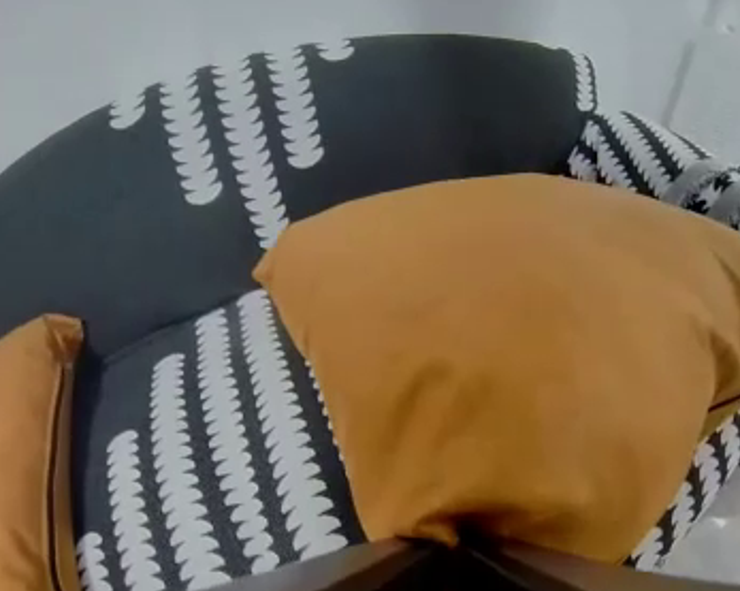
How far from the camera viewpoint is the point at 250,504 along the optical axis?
243 millimetres

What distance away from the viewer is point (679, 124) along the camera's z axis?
0.626m

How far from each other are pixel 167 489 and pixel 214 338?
0.198 m

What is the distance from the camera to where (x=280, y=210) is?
435 millimetres

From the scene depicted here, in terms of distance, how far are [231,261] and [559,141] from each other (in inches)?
23.02

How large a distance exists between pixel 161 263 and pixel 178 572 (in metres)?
0.356

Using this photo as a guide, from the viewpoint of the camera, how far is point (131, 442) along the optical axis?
302 mm

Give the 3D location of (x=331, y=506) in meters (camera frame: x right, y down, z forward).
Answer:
(-0.037, 0.170, 0.227)

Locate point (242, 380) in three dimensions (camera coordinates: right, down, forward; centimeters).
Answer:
(-14.5, 9.0, 34.6)

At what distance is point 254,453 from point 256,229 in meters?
0.283

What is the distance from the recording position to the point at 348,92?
0.410 metres

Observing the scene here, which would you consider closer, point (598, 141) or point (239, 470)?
point (239, 470)

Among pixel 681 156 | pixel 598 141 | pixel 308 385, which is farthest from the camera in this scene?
pixel 598 141

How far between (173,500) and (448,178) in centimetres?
54.2

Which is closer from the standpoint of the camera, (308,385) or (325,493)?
(325,493)

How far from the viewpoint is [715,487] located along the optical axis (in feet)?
0.590

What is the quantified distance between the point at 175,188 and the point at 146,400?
0.831 feet

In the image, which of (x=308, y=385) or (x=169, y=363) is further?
(x=169, y=363)

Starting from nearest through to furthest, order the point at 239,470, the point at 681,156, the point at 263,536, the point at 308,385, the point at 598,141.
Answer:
the point at 263,536 → the point at 239,470 → the point at 308,385 → the point at 681,156 → the point at 598,141

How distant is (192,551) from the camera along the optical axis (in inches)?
8.41

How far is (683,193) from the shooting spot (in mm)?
378

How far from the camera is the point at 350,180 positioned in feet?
1.479

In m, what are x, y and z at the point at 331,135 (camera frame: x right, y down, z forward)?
(-0.053, -0.209, 0.422)
